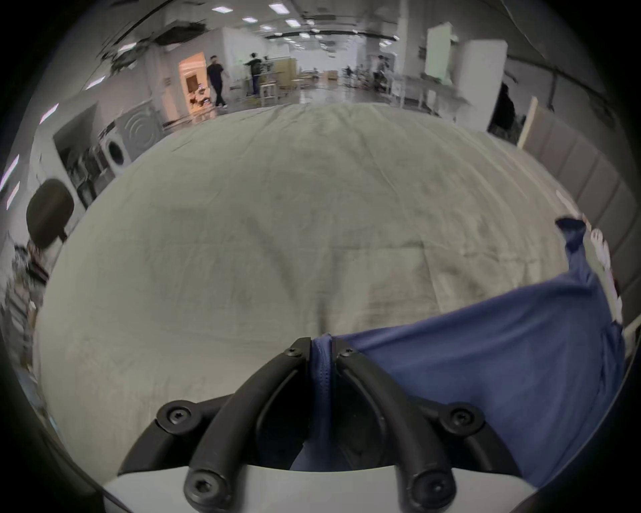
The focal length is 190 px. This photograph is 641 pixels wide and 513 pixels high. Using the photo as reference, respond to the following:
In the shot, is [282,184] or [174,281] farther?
[282,184]

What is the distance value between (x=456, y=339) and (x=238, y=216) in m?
0.213

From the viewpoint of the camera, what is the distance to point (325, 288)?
0.130 metres

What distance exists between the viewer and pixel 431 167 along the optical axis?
0.856 feet

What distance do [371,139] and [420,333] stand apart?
35.8 cm

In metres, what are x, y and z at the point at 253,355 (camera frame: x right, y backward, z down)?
(-0.040, -0.099, 0.058)

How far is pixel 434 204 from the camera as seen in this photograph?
0.193 m

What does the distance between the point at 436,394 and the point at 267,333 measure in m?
0.111

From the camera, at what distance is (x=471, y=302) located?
0.123 metres

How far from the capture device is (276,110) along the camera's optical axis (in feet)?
1.803

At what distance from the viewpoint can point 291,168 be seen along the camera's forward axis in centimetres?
23.4

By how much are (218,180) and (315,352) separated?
0.245 metres

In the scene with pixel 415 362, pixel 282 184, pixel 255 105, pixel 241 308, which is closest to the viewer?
pixel 415 362

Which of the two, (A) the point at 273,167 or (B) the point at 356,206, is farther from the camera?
(A) the point at 273,167

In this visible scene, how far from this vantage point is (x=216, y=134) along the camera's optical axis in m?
0.386

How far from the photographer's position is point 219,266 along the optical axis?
0.142 m

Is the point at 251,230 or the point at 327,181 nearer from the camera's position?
the point at 251,230

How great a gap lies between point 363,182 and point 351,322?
0.167m

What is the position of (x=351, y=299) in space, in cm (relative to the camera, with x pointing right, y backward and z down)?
(2.1, -12.6, 2.9)

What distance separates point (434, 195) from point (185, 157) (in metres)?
0.464

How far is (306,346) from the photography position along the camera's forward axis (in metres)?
0.095

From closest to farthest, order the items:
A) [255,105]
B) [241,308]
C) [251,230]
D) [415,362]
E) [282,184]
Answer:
[415,362]
[241,308]
[251,230]
[282,184]
[255,105]

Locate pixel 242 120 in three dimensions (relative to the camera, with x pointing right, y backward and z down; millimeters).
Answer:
(-248, -469, -433)
